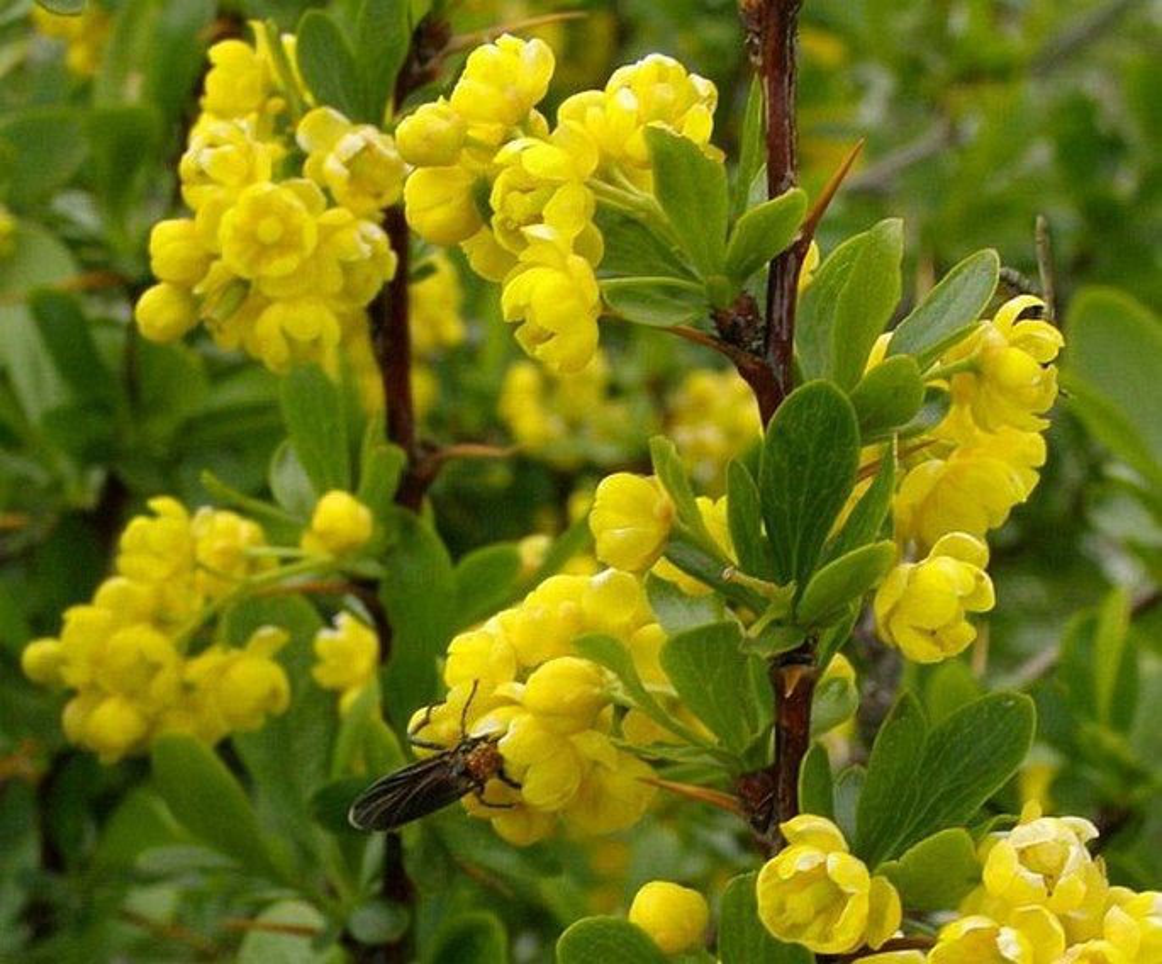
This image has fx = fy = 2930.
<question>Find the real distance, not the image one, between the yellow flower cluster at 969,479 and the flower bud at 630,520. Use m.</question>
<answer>0.022 metres</answer>
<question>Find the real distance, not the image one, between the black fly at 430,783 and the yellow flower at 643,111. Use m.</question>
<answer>0.043 metres</answer>
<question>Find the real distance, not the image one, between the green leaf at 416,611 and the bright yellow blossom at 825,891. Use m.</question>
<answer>0.067 metres</answer>
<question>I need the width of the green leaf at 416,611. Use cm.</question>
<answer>Roughly 0.5 centimetres.</answer>
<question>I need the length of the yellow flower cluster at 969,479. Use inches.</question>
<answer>0.9 inches or so.</answer>
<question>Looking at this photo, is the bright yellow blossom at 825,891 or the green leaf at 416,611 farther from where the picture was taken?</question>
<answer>It would be the green leaf.</answer>
